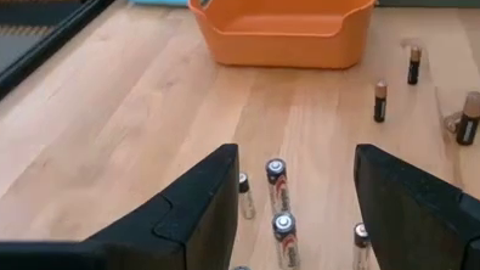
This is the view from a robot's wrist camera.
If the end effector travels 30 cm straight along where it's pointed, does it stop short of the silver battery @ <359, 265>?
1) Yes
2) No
2) No

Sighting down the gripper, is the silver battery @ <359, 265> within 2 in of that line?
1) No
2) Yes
1) No

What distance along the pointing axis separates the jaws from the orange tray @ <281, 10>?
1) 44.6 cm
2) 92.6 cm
1) 44.6 cm

